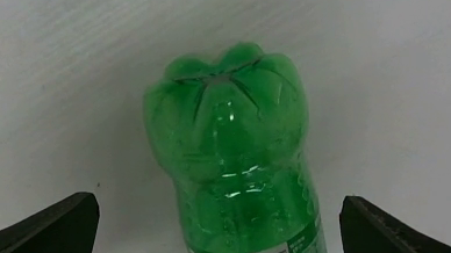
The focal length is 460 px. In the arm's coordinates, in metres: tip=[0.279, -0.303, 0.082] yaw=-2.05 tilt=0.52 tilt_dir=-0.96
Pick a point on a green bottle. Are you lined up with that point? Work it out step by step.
Green bottle: at (227, 120)
Spot straight below the gripper: (206, 182)
Offset right in the picture ~ 0.007 m
Offset up in the picture ~ 0.024 m
Picture right, in the arm's axes = (cos(yaw), sin(yaw)) = (cos(-2.05), sin(-2.05)) = (-0.461, -0.887)
Picture up, in the arm's axes = (-sin(yaw), cos(yaw)) = (0.887, -0.461)
Move = offset right * picture right + offset up * picture up = 0.007 * (-0.461, -0.887) + 0.024 * (0.887, -0.461) = (0.018, -0.017) m
New position = tip + move = (0.279, -0.303) + (0.018, -0.017) = (0.297, -0.320) m
Length of the move = sqrt(0.018**2 + (-0.017)**2) = 0.025 m
Lined up (within 0.02 m)? 0.025 >= 0.02, so no
